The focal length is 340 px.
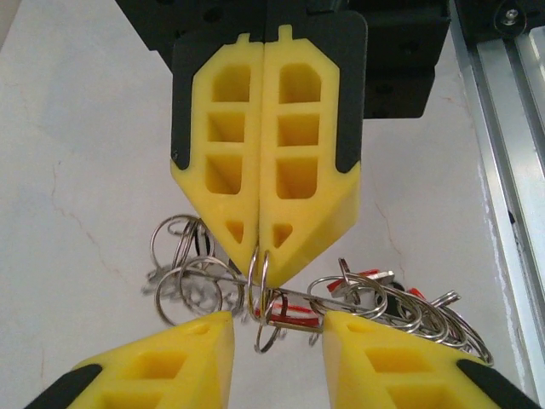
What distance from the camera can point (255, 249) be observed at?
0.283ft

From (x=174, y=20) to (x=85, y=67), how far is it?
1.584ft

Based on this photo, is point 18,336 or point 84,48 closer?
point 18,336

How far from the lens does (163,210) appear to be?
0.353 metres

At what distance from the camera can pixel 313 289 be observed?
0.276 metres

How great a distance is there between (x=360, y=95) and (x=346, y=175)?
0.019 meters

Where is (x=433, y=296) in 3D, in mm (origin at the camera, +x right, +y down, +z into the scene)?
(120, 68, 247)

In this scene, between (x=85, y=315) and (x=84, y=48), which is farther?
(x=84, y=48)

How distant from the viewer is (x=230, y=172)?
0.094 m

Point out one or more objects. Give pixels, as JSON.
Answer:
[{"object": "keyring", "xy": [260, 298]}, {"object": "keys", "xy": [289, 319]}]

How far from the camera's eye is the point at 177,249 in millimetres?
326

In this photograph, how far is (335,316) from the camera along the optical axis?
0.085 m

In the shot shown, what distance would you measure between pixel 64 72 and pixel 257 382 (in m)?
0.520

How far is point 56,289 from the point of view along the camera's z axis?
36.0 cm

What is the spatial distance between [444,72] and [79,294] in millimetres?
425

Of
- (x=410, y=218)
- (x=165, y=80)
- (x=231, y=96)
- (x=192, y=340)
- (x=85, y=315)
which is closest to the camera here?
(x=192, y=340)

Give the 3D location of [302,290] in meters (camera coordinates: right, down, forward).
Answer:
(0.025, 0.072, 0.279)

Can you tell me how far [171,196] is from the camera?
35.6 cm
